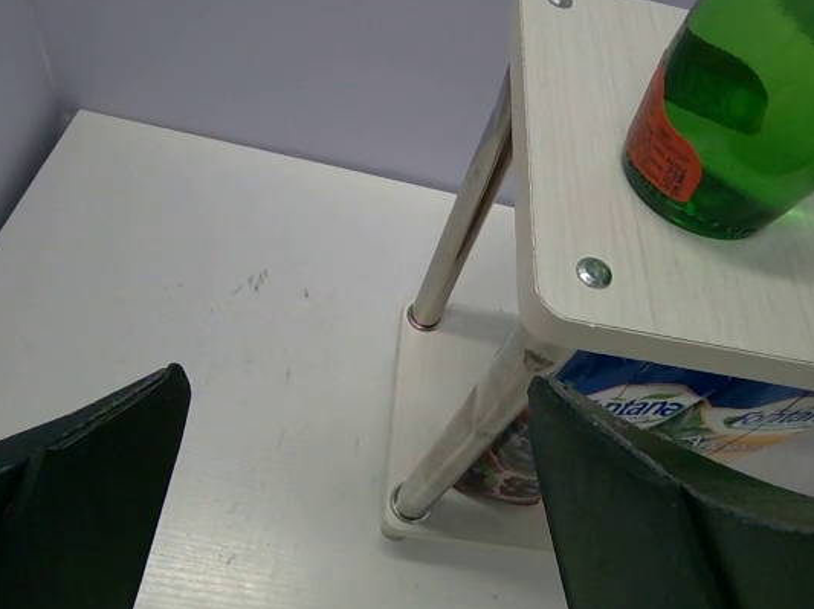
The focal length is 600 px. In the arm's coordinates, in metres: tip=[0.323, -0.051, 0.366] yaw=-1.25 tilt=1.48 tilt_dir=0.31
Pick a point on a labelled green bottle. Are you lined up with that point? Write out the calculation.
Labelled green bottle: at (753, 116)
Going straight down, the gripper lands at: (281, 602)
Error right in the picture ≈ 0.108 m
Error up in the picture ≈ 0.078 m
Picture right, in the arm's axes = (cos(yaw), sin(yaw)) = (cos(-1.25), sin(-1.25)) = (0.315, -0.949)
Picture up, in the arm's axes = (-sin(yaw), cos(yaw)) = (0.949, 0.315)
Move = error right × picture right + error up × picture up = 0.108 × (0.315, -0.949) + 0.078 × (0.949, 0.315) = (0.108, -0.078) m
Goal = tip + move = (0.323, -0.051) + (0.108, -0.078) = (0.431, -0.129) m
Length of the move = √(0.108² + (-0.078)²) = 0.133 m
Lined up (within 0.02 m)? 0.133 ≥ 0.02, so no
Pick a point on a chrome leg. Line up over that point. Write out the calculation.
Chrome leg: at (492, 159)
Going straight down, the gripper lands at: (281, 602)
Error right in the picture ≈ 0.088 m
Error up in the picture ≈ 0.205 m
Picture right, in the arm's axes = (cos(yaw), sin(yaw)) = (cos(-1.25), sin(-1.25)) = (0.315, -0.949)
Picture up, in the arm's axes = (-sin(yaw), cos(yaw)) = (0.949, 0.315)
Move = error right × picture right + error up × picture up = 0.088 × (0.315, -0.949) + 0.205 × (0.949, 0.315) = (0.222, -0.019) m
Goal = tip + move = (0.323, -0.051) + (0.222, -0.019) = (0.545, -0.070) m
Length of the move = √(0.222² + (-0.019)²) = 0.223 m
Already lined up (within 0.02 m)? 0.223 ≥ 0.02, so no
